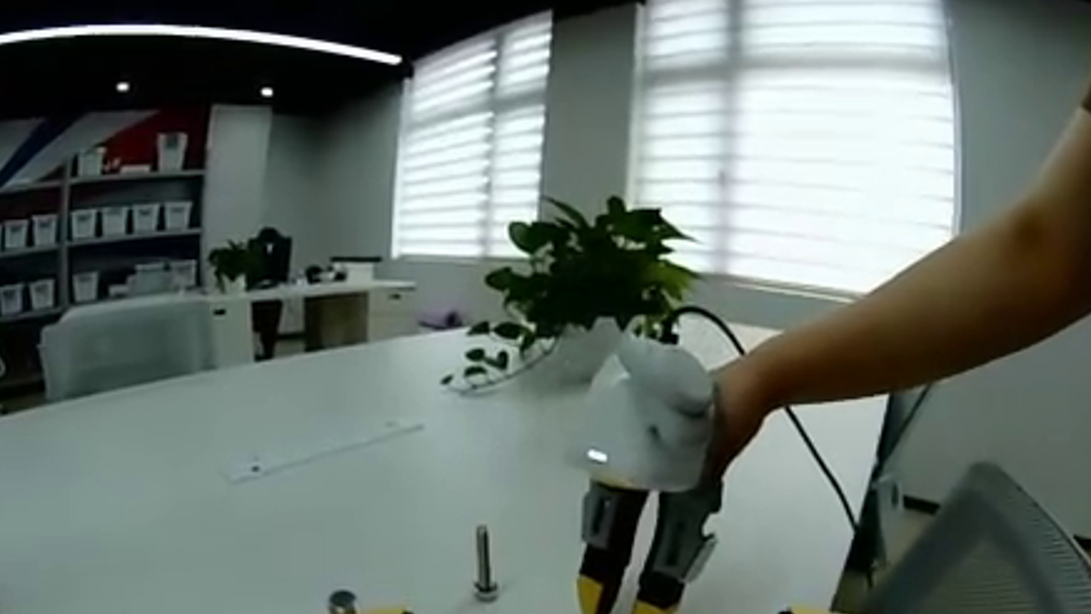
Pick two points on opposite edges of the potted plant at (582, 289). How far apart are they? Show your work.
Real size ≈ 36.8 cm
Edges: (501, 293), (690, 284)
Size in the image = √((690 − 501)² + (293 − 284)²) = 189 px
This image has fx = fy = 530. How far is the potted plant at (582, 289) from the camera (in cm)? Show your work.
Distance from the camera = focal length × real size ÷ size in the image = 530 × 36.8 ÷ 189 = 103.2 cm
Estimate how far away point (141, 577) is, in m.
0.305
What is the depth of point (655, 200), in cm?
267.0
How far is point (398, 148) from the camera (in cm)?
400.0
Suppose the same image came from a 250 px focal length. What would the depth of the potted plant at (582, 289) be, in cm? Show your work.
Distance from the camera = focal length × real size ÷ size in the image = 250 × 36.8 ÷ 189 = 48.7 cm
